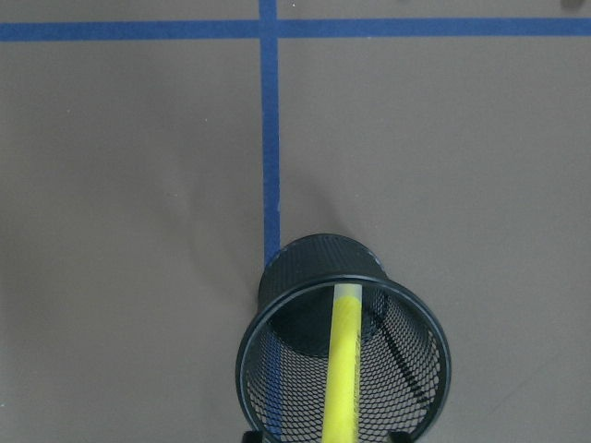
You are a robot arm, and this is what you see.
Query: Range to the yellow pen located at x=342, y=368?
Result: Estimated at 0.179 m.
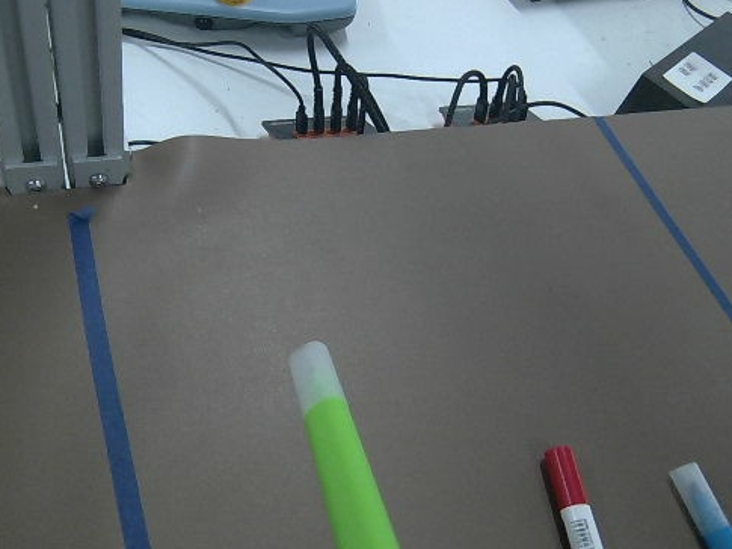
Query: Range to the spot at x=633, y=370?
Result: Estimated at 0.426 m.
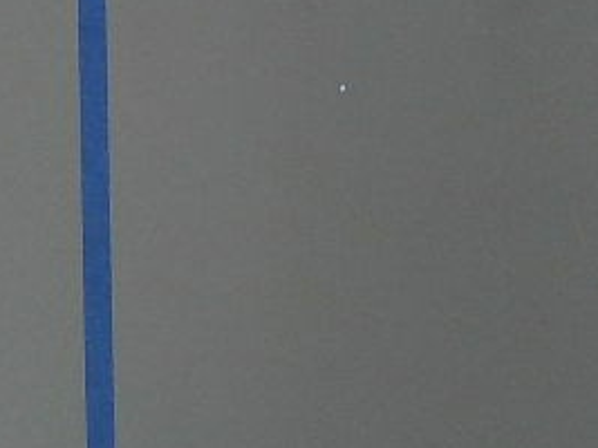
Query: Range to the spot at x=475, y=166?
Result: Estimated at 0.388 m.
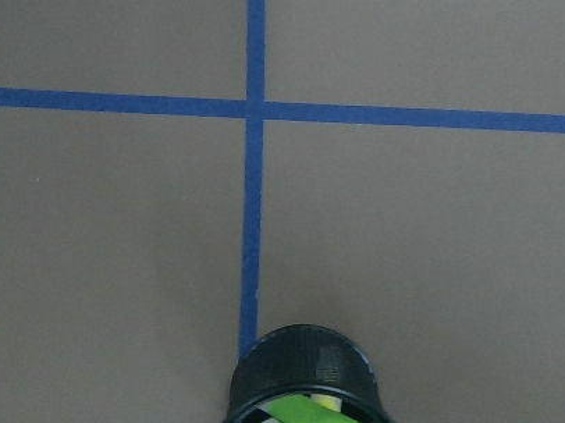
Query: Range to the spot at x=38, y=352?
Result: Estimated at 0.352 m.
